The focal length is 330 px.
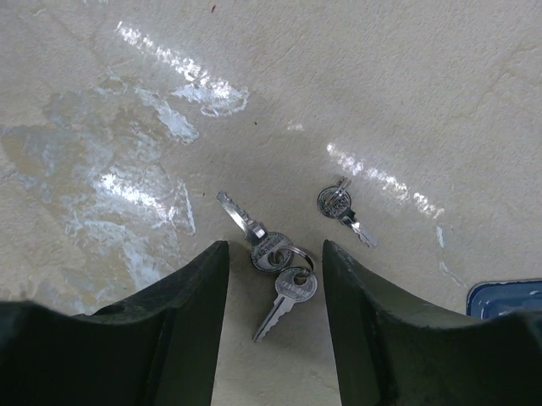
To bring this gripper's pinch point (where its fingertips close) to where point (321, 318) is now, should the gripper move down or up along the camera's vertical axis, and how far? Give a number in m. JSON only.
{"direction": "down", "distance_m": 0.034}

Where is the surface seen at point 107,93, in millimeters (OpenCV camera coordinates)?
(-76, -51, 146)

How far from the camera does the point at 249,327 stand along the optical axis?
16.0 cm

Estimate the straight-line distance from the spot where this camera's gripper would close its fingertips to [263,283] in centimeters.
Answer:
2.0

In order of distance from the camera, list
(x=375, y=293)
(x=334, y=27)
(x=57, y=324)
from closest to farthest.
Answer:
(x=57, y=324) → (x=375, y=293) → (x=334, y=27)

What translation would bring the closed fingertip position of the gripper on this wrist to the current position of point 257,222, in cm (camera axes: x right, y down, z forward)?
(-0.8, -1.1, 0.2)

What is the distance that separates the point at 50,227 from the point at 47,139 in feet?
0.135

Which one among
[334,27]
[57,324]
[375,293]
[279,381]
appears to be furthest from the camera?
[279,381]

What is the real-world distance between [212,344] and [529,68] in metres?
0.166

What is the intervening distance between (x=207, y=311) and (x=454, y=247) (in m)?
0.112

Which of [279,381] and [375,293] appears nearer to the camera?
[375,293]

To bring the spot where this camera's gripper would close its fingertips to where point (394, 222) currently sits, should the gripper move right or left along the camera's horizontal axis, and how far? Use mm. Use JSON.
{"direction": "right", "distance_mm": 54}

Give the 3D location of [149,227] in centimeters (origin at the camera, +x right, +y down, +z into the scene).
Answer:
(-6.0, 0.9, 15.5)

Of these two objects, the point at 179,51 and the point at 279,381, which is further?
the point at 279,381

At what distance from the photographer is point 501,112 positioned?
5.51 inches

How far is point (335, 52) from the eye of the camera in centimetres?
14.0

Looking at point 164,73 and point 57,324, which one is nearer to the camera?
point 57,324

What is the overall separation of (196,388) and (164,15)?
14.3 cm

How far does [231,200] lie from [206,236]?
2.1 centimetres

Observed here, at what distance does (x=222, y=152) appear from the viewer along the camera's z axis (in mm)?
148

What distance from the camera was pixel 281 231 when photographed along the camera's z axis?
0.152m

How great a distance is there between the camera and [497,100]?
0.139 m

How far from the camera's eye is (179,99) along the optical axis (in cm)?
14.5

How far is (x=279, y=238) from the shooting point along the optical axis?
151 millimetres

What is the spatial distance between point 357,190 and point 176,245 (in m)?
0.087

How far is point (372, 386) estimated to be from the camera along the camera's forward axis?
0.071m

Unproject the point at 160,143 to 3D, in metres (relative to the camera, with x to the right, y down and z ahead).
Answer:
(-0.052, -0.029, 0.149)
